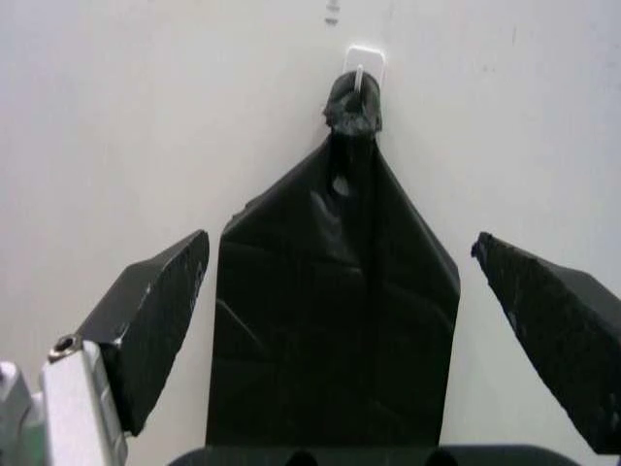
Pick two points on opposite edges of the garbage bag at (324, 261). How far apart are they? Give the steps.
True size ≈ 28.7 cm
Opposite edges: (220, 254), (457, 271)
Size in the image = sqrt((457 - 220)^2 + (271 - 254)^2) = 238 px
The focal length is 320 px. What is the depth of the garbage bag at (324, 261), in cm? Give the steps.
Distance = focal length * true size / size in the image = 320 * 28.7 / 238 = 38.6 cm
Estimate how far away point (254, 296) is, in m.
0.411
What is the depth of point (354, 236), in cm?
39.0
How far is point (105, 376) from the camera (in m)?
0.068
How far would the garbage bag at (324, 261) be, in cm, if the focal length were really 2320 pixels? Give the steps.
Distance = focal length * true size / size in the image = 2320 * 28.7 / 238 = 279.8 cm
